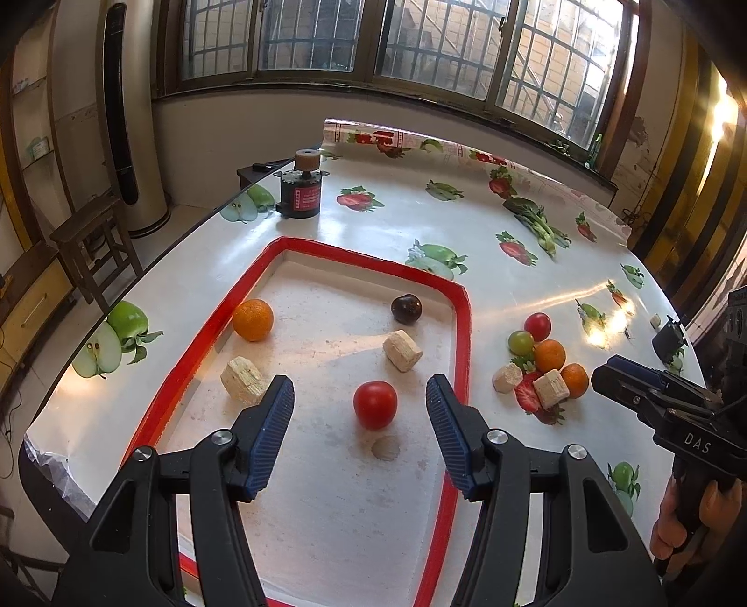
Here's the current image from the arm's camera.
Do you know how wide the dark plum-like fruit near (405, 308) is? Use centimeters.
2.8 centimeters
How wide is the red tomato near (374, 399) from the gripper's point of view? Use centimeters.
3.0 centimeters
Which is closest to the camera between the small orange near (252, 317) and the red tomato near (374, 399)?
The red tomato
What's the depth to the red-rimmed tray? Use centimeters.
17.8 centimeters
